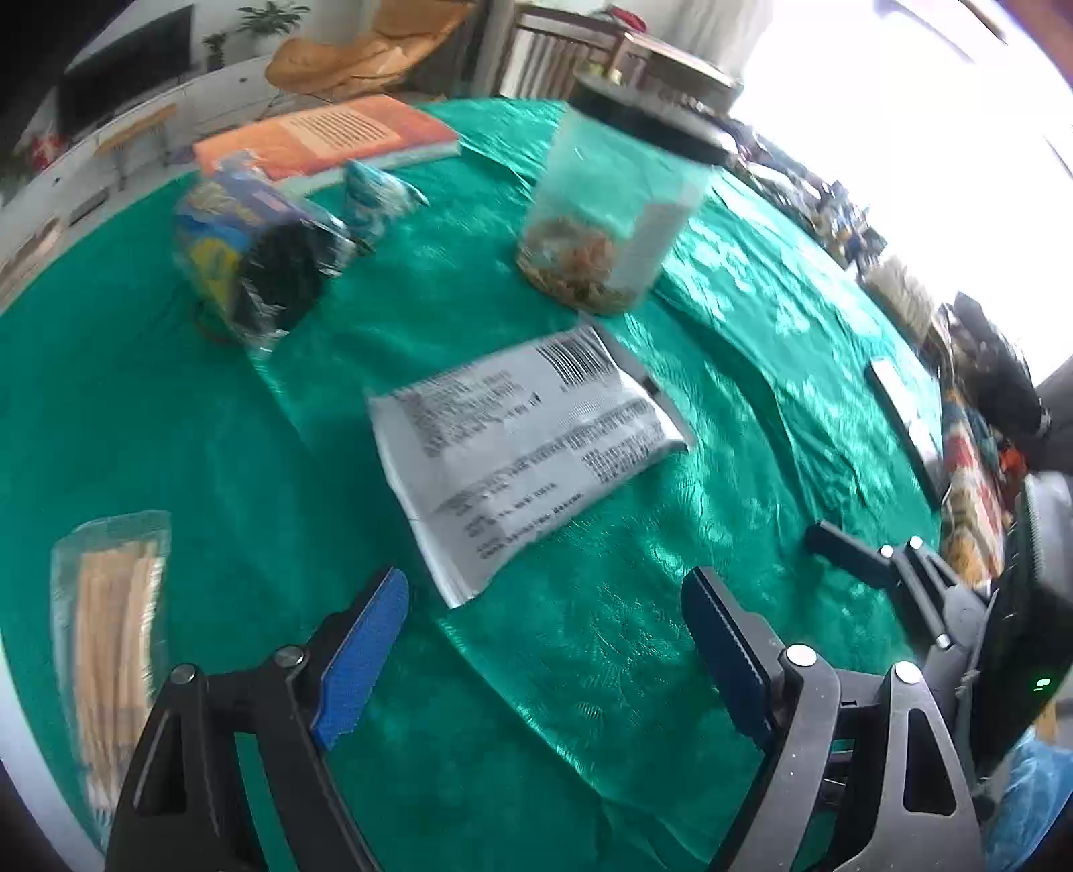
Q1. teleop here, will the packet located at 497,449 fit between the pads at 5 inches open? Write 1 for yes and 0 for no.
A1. 1

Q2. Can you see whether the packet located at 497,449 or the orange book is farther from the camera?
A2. The orange book

